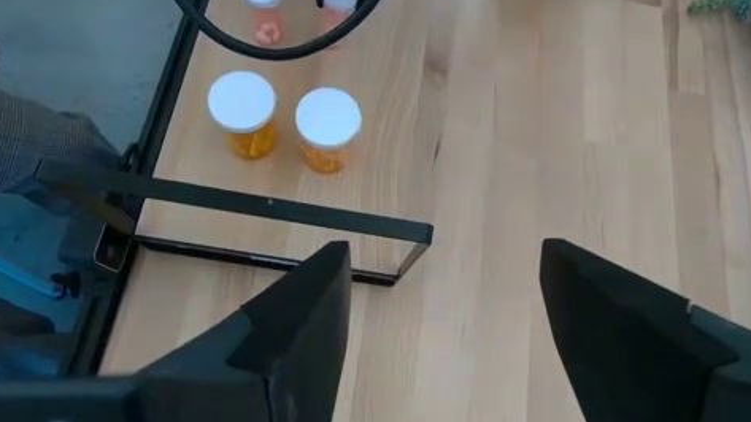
- To be horizontally centred in the wrist-camera photo, does the white cap at pixel (243, 97) need to move right or left?
= right
- Is the white cap at pixel (243, 97) narrow enough to fit between the fingers when they open to 3 cm?
= No
